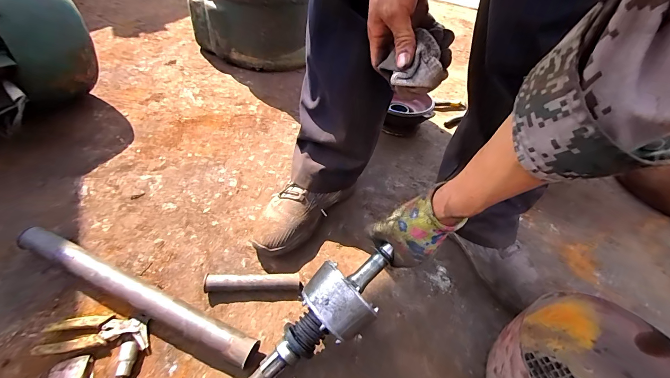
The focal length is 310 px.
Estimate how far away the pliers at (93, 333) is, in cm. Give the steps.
Edge pixels: (31, 349), (149, 344)
Real span parallel to the image plane ≈ 16.7 cm
Span in the image = √((149 - 31)² + (349 - 344)²) = 118 px
Depth = focal length × real span / span in the image = 310 × 16.7 / 118 = 43.9 cm
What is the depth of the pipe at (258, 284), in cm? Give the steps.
Edge pixels: (203, 284), (300, 281)
Real span parallel to the image plane ≈ 15.7 cm
Span in the image = √((300 - 203)² + (284 - 281)²) = 97 px
Depth = focal length × real span / span in the image = 310 × 15.7 / 97 = 50.2 cm
